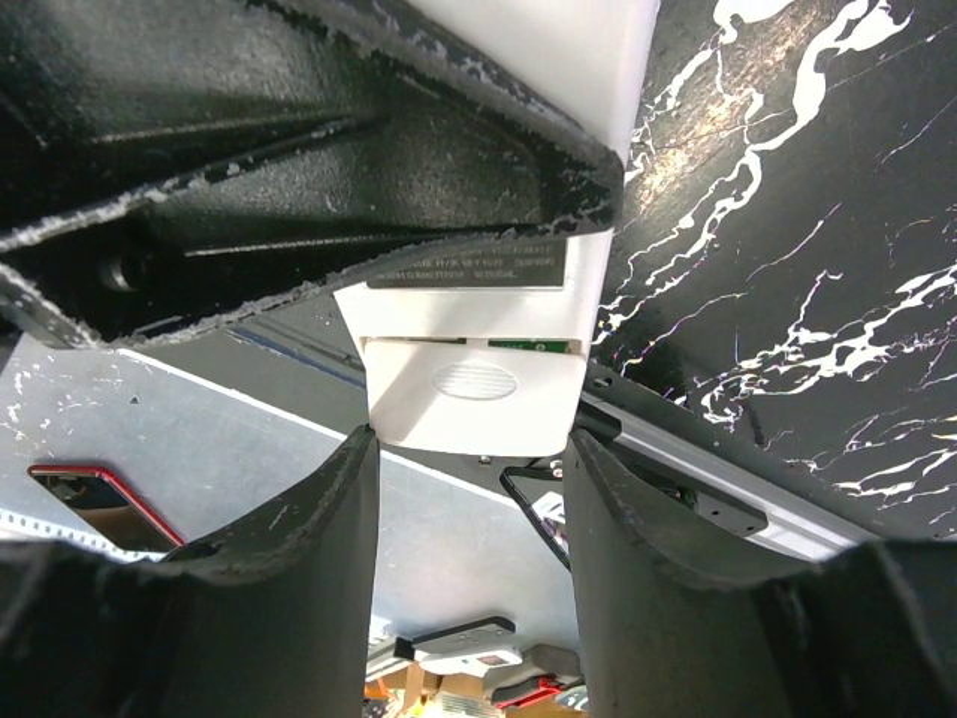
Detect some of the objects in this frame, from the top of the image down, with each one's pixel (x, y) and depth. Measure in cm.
white electronic device: [468, 371], 12.7 cm
red smartphone: [96, 494], 52.8 cm
white electronic device: [473, 661], 77.3 cm
red black tool: [533, 690], 72.3 cm

